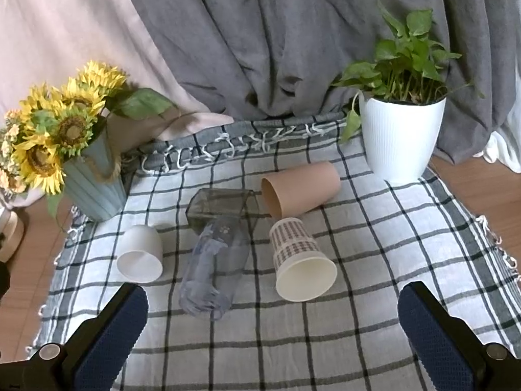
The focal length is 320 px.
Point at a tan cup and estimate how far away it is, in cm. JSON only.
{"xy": [300, 188], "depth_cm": 44.4}
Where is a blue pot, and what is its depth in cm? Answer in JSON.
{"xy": [96, 186], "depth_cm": 48.8}
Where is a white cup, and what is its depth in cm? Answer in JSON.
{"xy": [140, 261], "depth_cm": 40.2}
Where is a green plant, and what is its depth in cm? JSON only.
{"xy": [403, 125], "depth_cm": 41.3}
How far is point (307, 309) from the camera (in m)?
0.36
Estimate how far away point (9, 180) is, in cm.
34.6
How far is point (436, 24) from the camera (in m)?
0.40
